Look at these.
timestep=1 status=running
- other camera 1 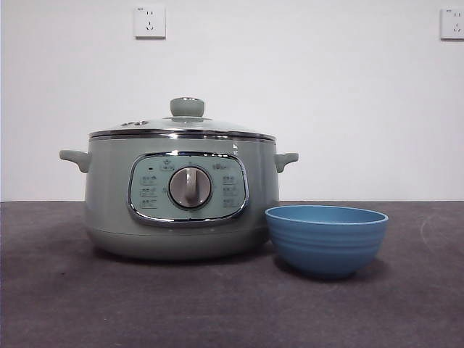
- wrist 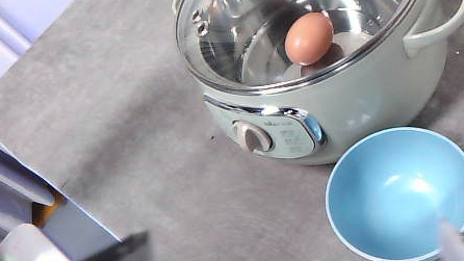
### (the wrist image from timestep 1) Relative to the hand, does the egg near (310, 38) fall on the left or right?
right

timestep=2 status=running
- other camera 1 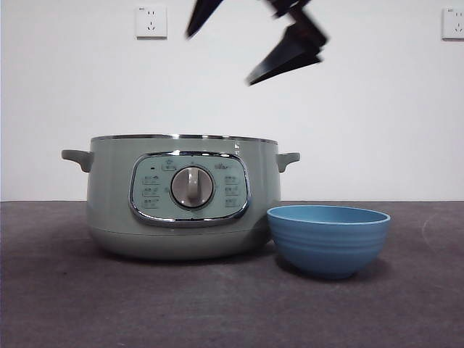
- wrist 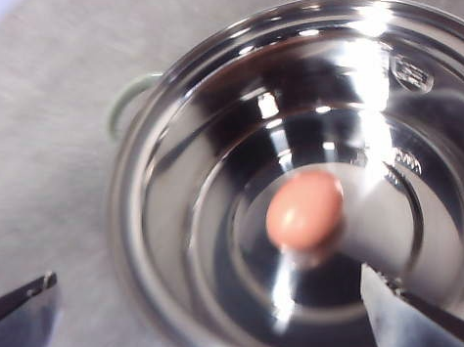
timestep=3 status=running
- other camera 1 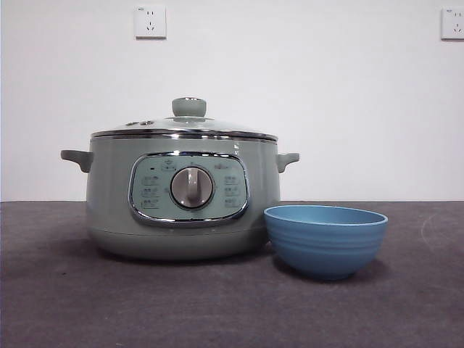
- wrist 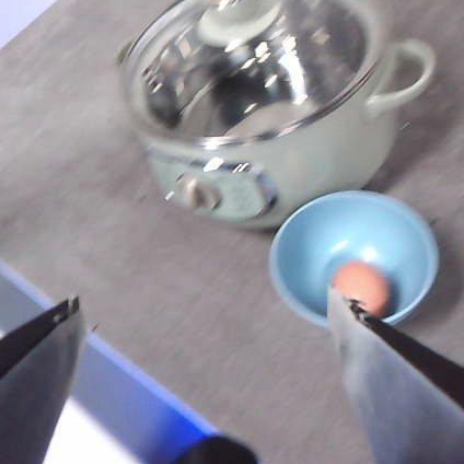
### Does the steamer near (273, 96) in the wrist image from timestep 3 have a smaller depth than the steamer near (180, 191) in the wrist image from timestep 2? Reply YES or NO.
NO

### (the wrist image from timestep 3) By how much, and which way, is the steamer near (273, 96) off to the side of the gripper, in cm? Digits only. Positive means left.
-7.0

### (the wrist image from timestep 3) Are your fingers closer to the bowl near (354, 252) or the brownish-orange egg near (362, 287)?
brownish-orange egg

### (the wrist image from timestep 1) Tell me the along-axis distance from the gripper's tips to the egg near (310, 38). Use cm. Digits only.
34.9

